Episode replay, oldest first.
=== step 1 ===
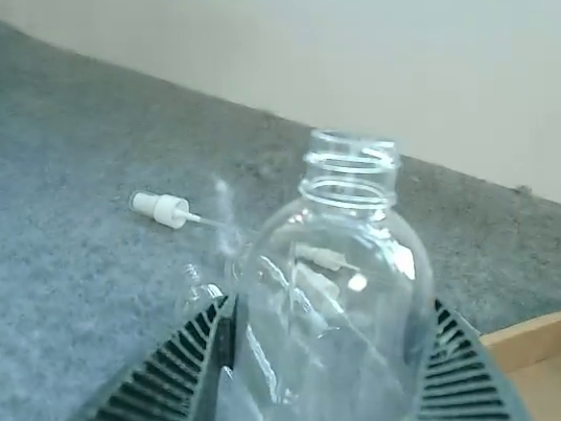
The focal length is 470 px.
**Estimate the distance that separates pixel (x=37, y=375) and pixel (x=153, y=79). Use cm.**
39.7

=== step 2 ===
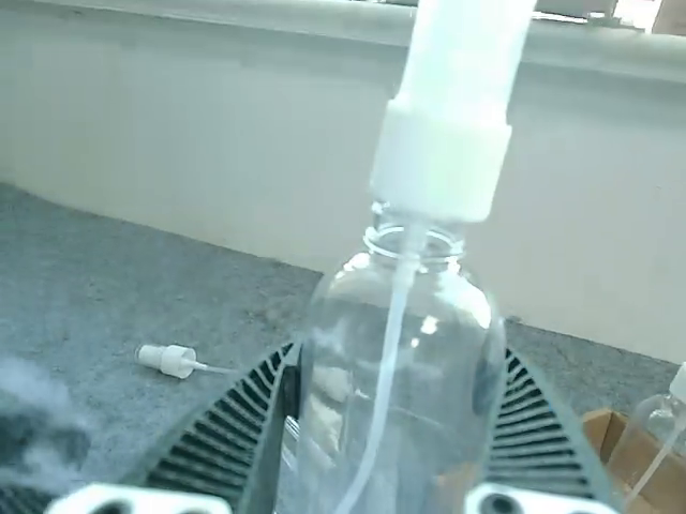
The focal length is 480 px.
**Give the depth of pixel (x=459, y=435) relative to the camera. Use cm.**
10.9

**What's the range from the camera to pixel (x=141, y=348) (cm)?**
37.7

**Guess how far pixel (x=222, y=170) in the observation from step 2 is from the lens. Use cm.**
54.6

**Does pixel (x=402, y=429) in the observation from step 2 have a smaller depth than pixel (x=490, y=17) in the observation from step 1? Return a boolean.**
true

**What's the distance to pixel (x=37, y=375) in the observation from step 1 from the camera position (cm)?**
25.6

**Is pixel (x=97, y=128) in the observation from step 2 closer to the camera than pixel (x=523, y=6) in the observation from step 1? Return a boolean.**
false

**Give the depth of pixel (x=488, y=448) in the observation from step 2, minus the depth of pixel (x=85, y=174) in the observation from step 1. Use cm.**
-31.2

